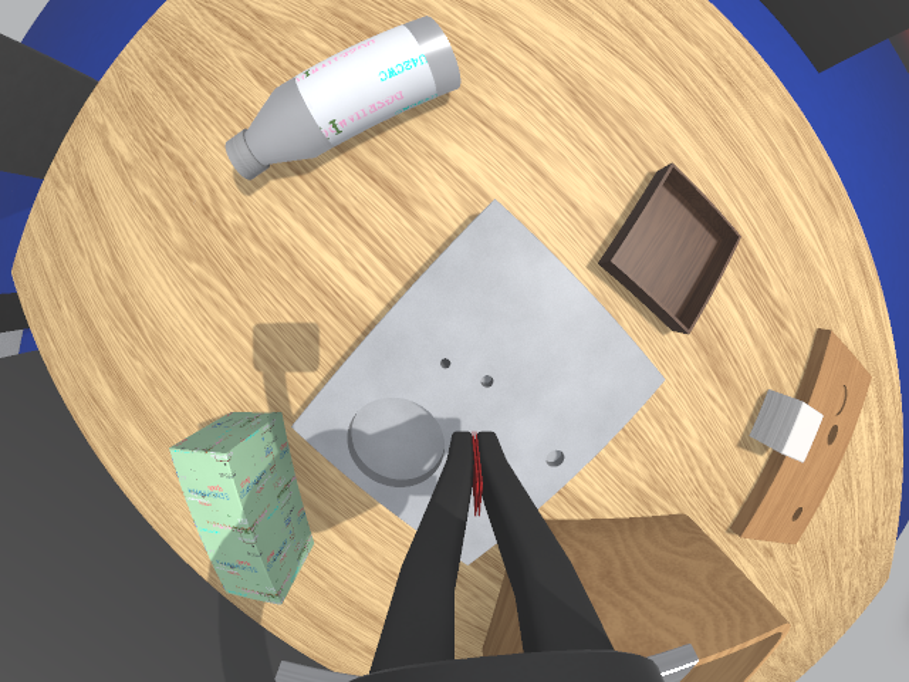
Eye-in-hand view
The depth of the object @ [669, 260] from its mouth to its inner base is 0.02 m.
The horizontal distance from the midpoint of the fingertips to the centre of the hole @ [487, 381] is 0.02 m.
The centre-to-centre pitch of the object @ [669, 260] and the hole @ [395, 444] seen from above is 0.21 m.
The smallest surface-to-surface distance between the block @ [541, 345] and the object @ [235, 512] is 0.02 m.
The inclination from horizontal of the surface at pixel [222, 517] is 0 deg.
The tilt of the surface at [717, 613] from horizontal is 90 deg.
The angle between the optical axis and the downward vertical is 8 deg.
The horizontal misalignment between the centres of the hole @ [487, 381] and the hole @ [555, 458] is 0.06 m.
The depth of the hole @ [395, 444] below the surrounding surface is 0.01 m.
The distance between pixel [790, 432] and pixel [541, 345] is 0.21 m.
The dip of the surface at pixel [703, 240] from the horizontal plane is 0 deg.
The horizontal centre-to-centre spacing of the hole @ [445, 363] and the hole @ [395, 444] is 0.05 m.
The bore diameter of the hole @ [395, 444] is 0.05 m.
